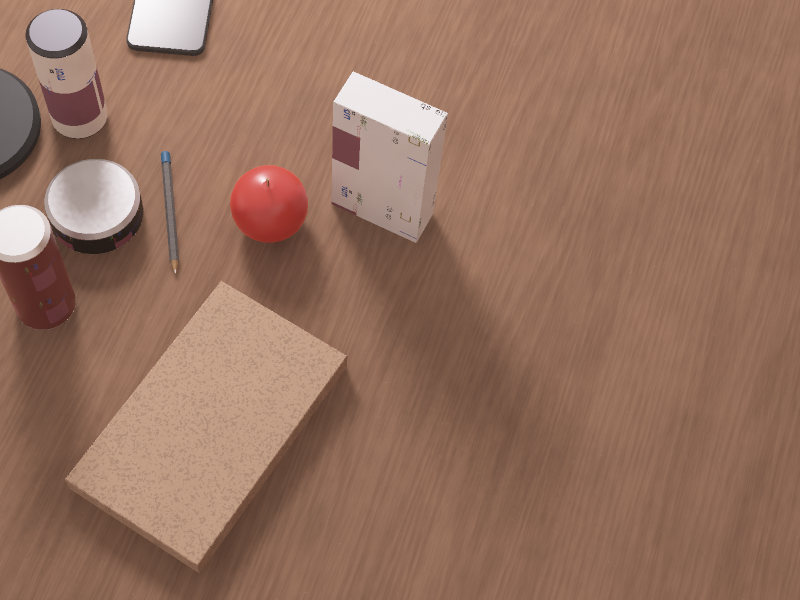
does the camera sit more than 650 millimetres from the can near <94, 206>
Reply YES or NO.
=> YES
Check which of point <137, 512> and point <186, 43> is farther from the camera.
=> Point <186, 43>
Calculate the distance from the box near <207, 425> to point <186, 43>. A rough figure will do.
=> 410 millimetres
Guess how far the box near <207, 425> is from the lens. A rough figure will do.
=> 1127 millimetres
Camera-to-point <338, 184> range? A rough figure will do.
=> 1220 millimetres
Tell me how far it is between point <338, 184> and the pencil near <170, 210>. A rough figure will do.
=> 158 millimetres
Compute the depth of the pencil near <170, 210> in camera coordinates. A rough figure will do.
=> 1236 millimetres
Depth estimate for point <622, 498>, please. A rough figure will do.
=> 1144 millimetres
